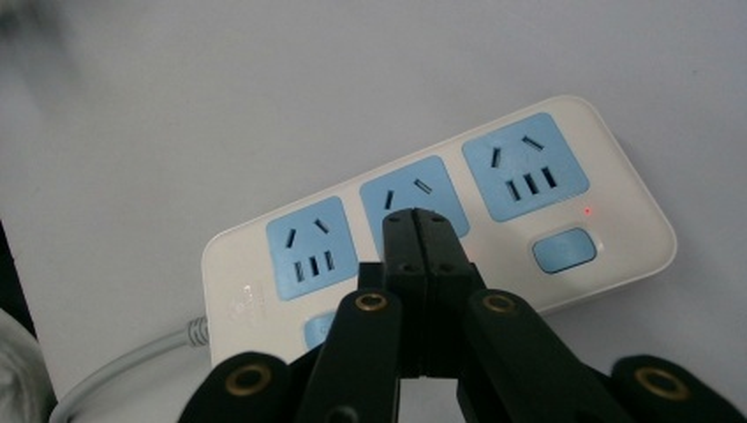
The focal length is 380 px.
How wide is the blue button at (x=566, y=249), so I know how far to open the claw? Round it.
Answer:
1 cm.
